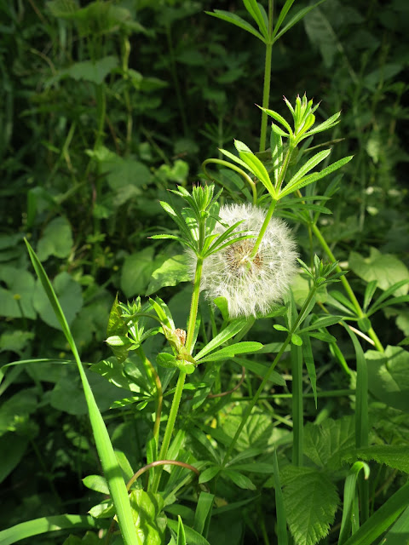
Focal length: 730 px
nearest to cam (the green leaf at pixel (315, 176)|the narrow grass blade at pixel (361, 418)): The green leaf
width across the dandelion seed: 1.8 inches
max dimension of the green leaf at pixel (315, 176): 1.2 inches
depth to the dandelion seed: 11.4 inches
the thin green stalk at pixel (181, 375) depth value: 10.7 inches
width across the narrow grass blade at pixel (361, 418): 0.2 inches
